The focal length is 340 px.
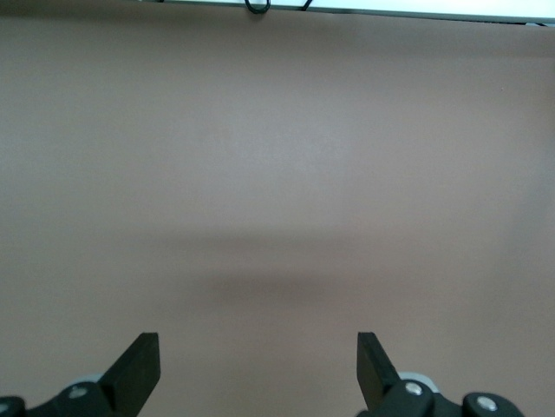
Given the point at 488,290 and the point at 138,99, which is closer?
the point at 138,99

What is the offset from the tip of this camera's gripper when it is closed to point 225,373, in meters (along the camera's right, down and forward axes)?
(-0.082, 0.211, 0.405)

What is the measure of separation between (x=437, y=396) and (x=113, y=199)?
0.548m

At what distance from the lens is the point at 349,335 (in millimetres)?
571

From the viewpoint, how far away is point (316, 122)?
54.2 cm

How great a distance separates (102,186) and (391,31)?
527mm

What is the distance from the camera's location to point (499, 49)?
54.3 centimetres

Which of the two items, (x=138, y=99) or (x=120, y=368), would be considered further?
(x=138, y=99)

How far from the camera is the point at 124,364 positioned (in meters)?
0.122

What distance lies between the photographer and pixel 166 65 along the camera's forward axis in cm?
52.8

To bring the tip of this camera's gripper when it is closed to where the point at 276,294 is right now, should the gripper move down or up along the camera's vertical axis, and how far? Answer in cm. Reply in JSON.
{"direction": "down", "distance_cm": 7.4}

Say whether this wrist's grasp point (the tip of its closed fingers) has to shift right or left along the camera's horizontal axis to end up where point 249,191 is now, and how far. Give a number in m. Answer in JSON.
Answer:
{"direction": "left", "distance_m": 0.040}

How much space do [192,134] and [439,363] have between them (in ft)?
1.872

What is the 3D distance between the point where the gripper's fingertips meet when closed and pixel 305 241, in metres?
0.396

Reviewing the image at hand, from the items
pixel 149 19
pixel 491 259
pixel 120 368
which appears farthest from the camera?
pixel 491 259

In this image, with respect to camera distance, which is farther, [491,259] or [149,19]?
[491,259]

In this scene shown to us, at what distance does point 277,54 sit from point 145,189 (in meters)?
0.304

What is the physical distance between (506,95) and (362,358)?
0.587m

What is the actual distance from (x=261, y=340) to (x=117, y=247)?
0.284 meters

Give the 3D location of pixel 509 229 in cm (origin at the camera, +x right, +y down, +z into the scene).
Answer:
(38.9, 3.0, 56.6)

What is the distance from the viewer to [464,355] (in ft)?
1.904

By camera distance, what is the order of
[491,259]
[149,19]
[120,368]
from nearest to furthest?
[120,368] → [149,19] → [491,259]

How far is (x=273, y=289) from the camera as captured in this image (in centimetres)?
56.1

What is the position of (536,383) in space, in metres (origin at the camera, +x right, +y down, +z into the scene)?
(0.451, 0.301, 0.589)

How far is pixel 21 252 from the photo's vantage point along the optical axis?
54.4 centimetres

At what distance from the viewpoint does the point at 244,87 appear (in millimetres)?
535

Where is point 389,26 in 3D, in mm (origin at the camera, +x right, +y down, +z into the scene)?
(176, -298, 535)
